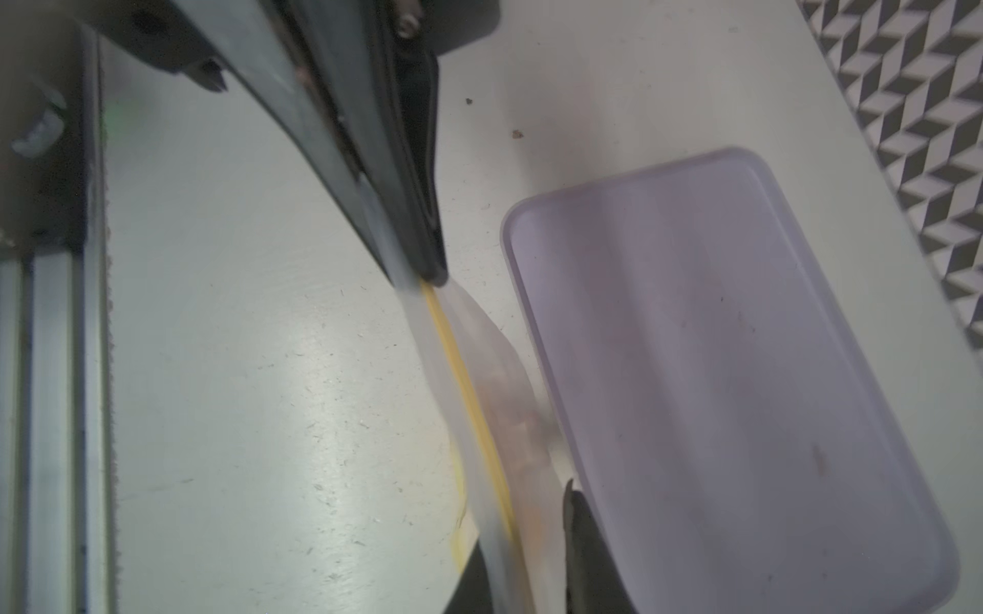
1. Would the gripper have to move left or right to meet the lilac tray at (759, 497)?
Right
2. How far does the lilac tray lie from the point of view of this shot?
276 mm
